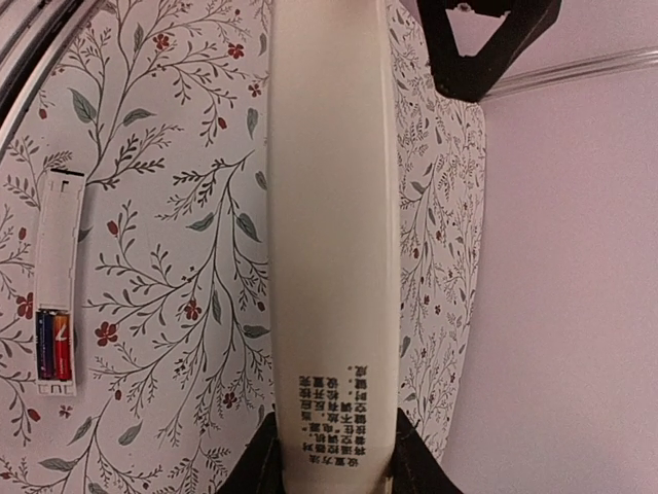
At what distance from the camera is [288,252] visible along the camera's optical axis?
0.073 m

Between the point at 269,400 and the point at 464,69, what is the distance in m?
0.311

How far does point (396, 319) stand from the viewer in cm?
7.1

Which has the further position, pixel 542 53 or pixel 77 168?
pixel 542 53

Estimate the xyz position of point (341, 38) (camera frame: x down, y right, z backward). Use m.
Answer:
(-0.047, 0.003, -0.071)

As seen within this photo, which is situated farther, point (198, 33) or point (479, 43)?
point (479, 43)

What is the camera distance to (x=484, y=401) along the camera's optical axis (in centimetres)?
55.5

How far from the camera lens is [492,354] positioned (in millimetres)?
578

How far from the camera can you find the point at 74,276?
0.639 ft

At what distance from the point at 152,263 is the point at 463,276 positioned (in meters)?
0.518

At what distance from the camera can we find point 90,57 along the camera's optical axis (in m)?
0.205

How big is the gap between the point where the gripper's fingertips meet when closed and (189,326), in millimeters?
205

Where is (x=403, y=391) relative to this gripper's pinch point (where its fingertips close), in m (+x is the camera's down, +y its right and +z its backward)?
(0.155, 0.101, -0.366)

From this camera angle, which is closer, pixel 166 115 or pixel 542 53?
pixel 166 115

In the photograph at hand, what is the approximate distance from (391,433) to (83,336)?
0.762ft

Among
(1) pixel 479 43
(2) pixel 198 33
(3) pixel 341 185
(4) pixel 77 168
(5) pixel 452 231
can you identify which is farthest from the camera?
(1) pixel 479 43

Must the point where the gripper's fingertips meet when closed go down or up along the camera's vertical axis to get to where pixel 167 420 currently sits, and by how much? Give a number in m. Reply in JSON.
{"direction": "down", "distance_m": 0.090}

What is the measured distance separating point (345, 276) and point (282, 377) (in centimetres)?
2.7

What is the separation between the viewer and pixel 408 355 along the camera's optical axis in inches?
18.47

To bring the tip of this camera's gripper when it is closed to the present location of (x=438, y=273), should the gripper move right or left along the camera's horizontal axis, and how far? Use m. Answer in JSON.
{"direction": "right", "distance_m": 0.168}

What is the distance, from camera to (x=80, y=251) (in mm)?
206

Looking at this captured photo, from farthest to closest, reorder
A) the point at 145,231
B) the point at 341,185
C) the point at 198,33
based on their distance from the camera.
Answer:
the point at 198,33 → the point at 145,231 → the point at 341,185

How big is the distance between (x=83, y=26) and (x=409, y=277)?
472mm

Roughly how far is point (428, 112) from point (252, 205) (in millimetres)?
384

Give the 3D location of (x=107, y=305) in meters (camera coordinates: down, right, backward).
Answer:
(0.044, -0.162, -0.217)

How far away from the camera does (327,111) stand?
7.1 cm

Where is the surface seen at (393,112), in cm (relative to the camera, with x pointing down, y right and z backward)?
(-2.8, 1.3, -7.0)
